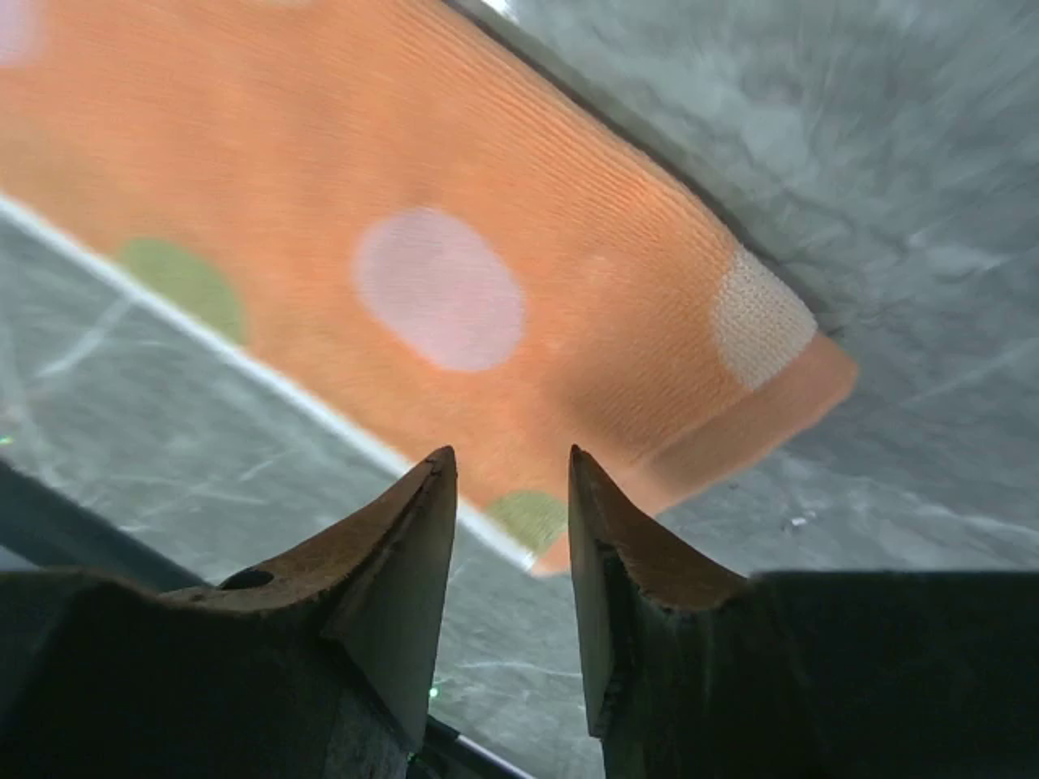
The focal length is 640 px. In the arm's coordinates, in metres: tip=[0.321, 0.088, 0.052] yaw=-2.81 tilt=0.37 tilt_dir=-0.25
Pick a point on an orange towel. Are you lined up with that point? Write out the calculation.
Orange towel: at (344, 179)
Where the gripper would land: (544, 395)
Offset right in the image ≈ -0.048 m
Offset up in the image ≈ 0.053 m
Image right, in the arm's axes = (cos(yaw), sin(yaw)) = (cos(-2.81), sin(-2.81)) = (-0.946, -0.326)
Image up, in the arm's axes = (-sin(yaw), cos(yaw)) = (0.326, -0.946)
Move = offset right × image right + offset up × image up = -0.048 × (-0.946, -0.326) + 0.053 × (0.326, -0.946) = (0.063, -0.034) m
Target = tip + move = (0.321, 0.088) + (0.063, -0.034) = (0.384, 0.054) m
Length of the move = √(0.063² + (-0.034)²) = 0.072 m
Lined up (within 0.02 m)? 0.072 ≥ 0.02, so no
